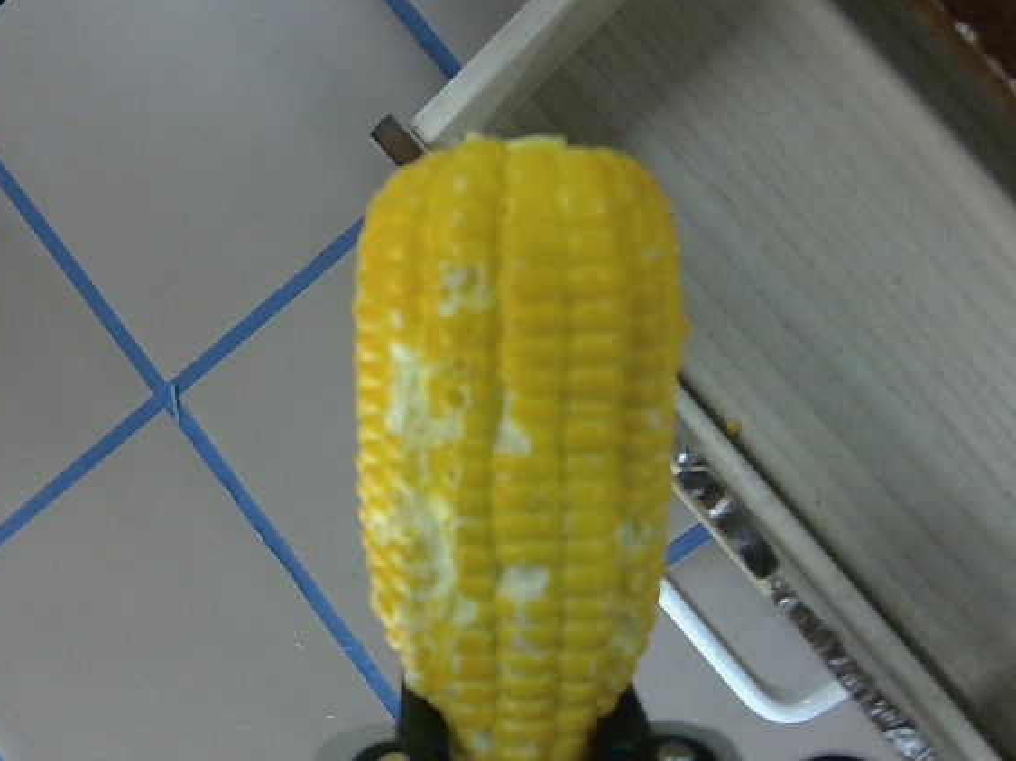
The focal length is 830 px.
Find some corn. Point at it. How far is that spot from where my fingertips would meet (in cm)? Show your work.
Where the fingertips would meet: at (508, 688), depth ≈ 16.0 cm
Corn: at (520, 327), depth ≈ 10.4 cm
Ahead = object depth - fingertip depth = 10.4 - 16.0 = -5.6 cm
Right of the fingertips ≈ -0.3 cm
Down from the fingertips ≈ -6.6 cm
Distance = √(ahead² + right² + down²) = √((-5.6)² + (-0.3)² + (-6.6)²) = 8.7 cm
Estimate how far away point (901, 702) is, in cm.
28.7
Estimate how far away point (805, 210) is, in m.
0.342
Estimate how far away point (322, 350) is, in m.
0.465
